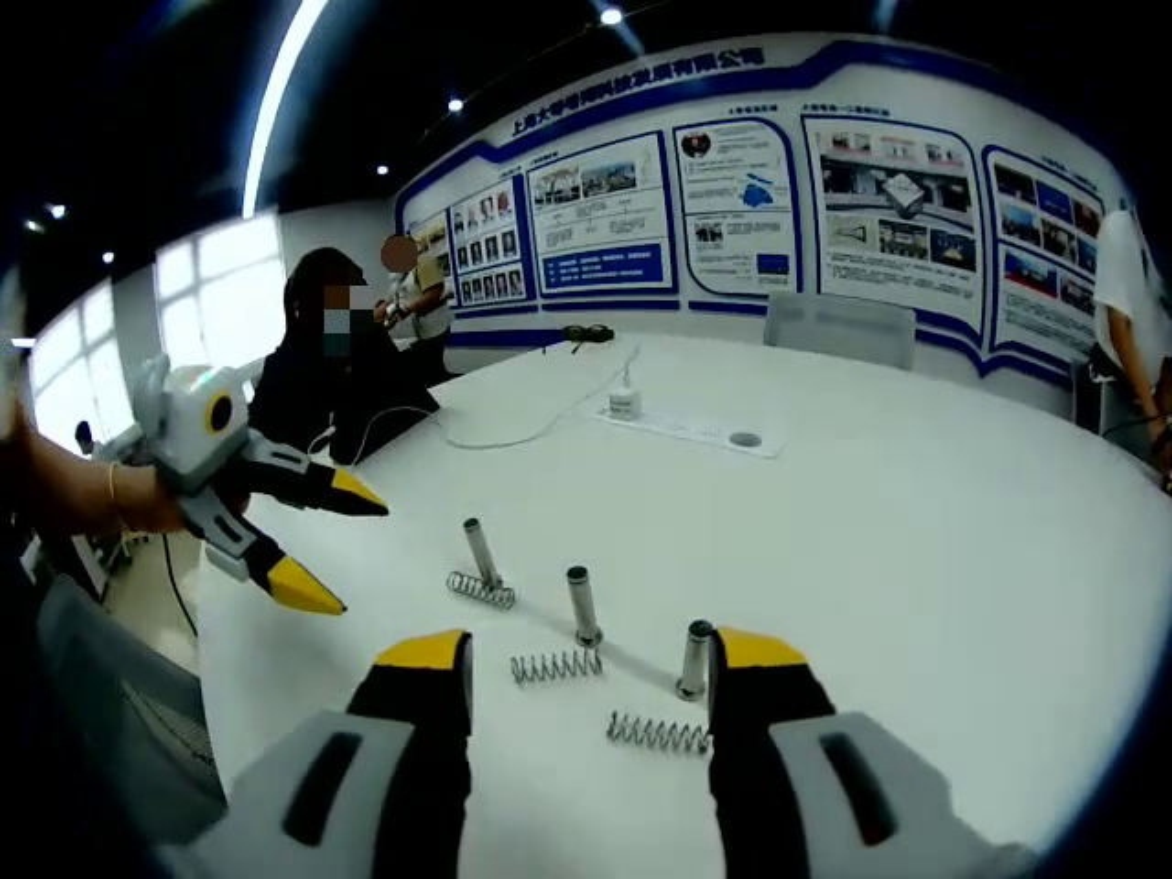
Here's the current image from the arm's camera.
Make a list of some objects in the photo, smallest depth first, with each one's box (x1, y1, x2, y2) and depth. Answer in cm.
1. metal spring: [606, 711, 711, 756]; 14.8 cm
2. silver metal pin: [676, 619, 714, 701]; 16.7 cm
3. metal spring: [509, 648, 602, 685]; 20.0 cm
4. silver metal pin: [566, 566, 602, 648]; 21.1 cm
5. silver metal pin: [463, 518, 504, 590]; 24.0 cm
6. metal spring: [447, 571, 516, 610]; 25.3 cm
7. small white bottle: [610, 364, 641, 421]; 50.6 cm
8. gray chair: [764, 293, 916, 370]; 74.5 cm
9. eyeglasses: [564, 324, 615, 353]; 108.5 cm

